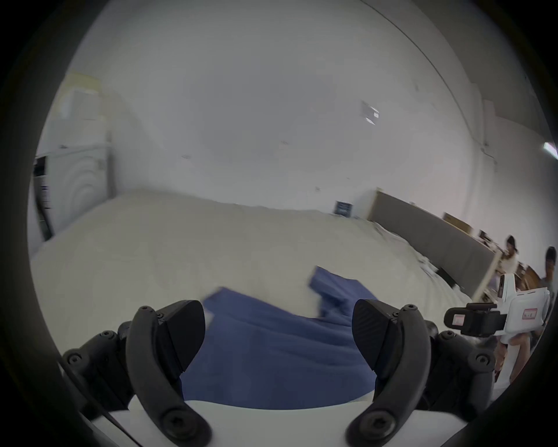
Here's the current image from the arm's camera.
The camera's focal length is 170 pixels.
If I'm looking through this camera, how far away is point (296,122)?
1013 mm.
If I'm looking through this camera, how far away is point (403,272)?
644 mm.
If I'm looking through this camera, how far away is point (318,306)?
408 mm.
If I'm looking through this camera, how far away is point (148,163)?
856 mm.
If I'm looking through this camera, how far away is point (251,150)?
1024 mm.
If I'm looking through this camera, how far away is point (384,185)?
1425 mm.
